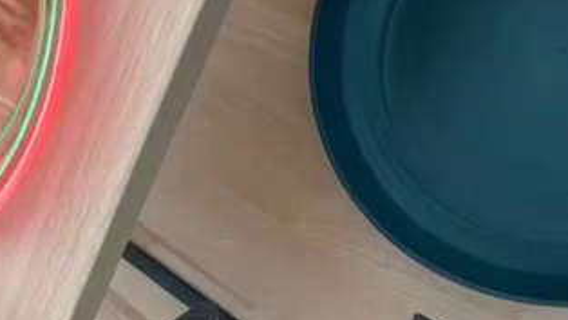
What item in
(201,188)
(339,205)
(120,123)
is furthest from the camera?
(201,188)

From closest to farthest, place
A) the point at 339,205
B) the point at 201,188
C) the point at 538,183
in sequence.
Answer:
the point at 538,183 < the point at 339,205 < the point at 201,188

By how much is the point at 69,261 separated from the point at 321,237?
0.144m

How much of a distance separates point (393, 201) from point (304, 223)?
2.04 inches

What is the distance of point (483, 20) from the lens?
0.834 ft

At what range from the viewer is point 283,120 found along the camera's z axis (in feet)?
0.974

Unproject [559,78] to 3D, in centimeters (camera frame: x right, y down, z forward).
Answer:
(10.8, -3.1, 24.1)

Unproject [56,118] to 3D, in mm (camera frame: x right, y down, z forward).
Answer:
(-66, -12, 169)

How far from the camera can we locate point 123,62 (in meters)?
0.160

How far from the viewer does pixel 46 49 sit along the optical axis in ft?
0.507

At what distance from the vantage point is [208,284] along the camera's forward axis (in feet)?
1.020

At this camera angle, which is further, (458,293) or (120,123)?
(458,293)

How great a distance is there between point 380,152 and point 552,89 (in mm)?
71

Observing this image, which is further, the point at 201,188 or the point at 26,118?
the point at 201,188

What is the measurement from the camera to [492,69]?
25.1 cm

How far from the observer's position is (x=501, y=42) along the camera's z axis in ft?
0.824

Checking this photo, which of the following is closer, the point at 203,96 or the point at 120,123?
the point at 120,123

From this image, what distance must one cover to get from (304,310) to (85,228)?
15.1cm

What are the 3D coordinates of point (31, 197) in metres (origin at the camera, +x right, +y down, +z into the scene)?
(-0.076, 0.011, 0.173)

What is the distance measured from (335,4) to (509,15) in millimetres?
71

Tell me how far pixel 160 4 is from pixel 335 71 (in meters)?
0.122

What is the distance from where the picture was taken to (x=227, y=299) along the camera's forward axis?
1.004 ft

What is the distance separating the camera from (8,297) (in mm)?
177
